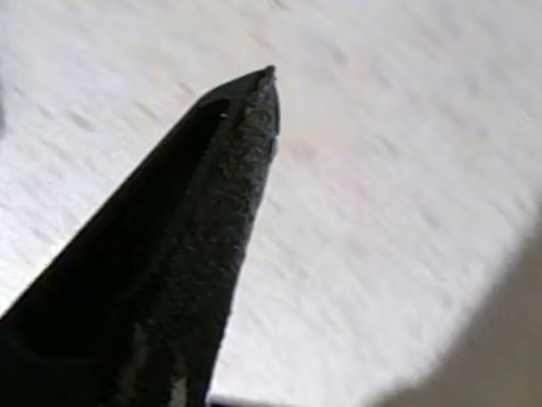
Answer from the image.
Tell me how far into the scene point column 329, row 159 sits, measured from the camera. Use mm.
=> 199 millimetres
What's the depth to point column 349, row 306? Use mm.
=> 242 millimetres
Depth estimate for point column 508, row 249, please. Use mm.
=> 215 millimetres
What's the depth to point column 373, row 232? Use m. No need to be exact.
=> 0.22 metres
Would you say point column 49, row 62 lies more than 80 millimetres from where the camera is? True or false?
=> true
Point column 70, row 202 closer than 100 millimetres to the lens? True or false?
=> false
